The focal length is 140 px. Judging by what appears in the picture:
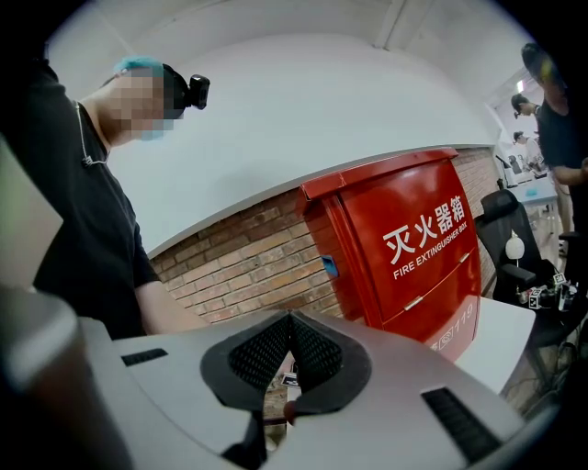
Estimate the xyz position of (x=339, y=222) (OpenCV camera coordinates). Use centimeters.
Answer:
(5.9, -2.1, 16.9)

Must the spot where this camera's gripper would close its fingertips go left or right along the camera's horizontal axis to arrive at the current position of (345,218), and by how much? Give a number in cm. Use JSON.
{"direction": "right", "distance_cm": 7.5}

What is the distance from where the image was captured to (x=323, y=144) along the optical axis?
473 mm

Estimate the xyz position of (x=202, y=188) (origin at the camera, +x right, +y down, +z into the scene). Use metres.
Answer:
(-0.337, -0.192, 0.451)

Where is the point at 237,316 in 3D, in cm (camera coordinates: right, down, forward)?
(-25.8, 35.9, 58.0)

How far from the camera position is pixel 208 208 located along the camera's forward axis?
17.88 inches

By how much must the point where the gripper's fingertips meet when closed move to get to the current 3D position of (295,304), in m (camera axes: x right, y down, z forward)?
(0.020, 0.238, 0.485)

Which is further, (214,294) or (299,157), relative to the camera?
(214,294)

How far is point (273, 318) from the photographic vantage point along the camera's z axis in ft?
0.293

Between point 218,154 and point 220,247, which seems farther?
point 220,247

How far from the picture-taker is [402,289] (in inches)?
6.46

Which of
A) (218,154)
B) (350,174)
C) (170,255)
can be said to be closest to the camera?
(350,174)

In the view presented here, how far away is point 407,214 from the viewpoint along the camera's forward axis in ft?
0.543

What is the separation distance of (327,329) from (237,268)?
0.583 m

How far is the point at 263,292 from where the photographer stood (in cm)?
58.9

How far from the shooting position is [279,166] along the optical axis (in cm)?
46.6

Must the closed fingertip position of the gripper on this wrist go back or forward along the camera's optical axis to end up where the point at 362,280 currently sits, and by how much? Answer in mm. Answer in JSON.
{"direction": "forward", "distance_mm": 58}

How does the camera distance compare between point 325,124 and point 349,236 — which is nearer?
point 349,236

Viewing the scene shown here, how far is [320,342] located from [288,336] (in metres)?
0.041

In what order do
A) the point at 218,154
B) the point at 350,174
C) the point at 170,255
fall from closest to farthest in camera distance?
1. the point at 350,174
2. the point at 218,154
3. the point at 170,255

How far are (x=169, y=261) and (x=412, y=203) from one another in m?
0.917

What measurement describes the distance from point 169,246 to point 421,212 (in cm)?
83.4

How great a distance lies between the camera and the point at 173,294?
0.571 metres

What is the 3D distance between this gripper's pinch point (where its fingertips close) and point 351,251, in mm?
108

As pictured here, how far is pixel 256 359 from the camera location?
0.217 feet

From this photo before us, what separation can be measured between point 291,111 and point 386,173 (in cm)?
57.2

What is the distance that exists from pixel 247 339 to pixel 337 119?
74.4cm
